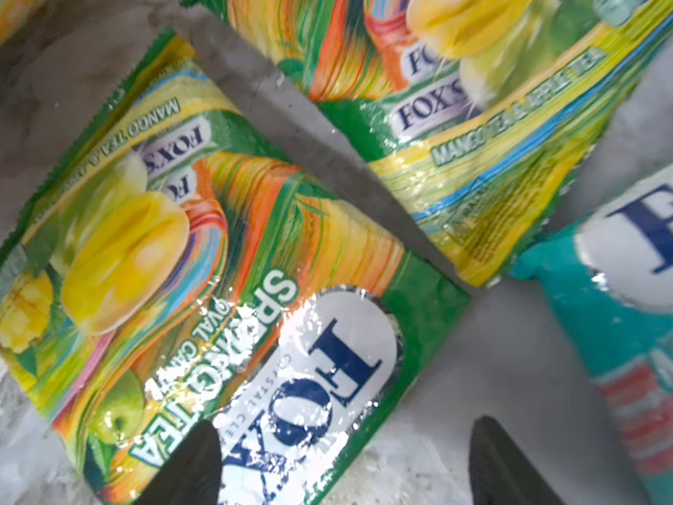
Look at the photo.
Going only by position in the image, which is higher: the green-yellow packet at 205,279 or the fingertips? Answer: the green-yellow packet at 205,279
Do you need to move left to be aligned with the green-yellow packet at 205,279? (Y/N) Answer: Y
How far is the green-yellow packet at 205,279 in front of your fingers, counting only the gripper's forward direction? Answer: 5.1cm
